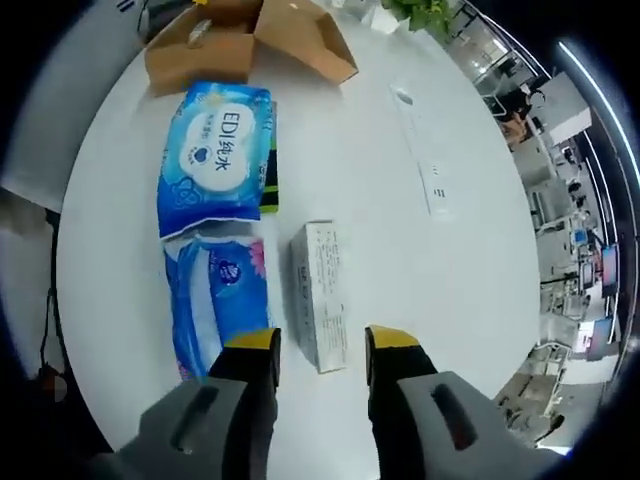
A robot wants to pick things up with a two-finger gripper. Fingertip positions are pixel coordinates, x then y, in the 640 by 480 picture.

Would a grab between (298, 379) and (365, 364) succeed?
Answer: No

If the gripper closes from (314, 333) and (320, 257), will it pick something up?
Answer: No

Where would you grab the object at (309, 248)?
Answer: [[278, 296], [353, 293]]

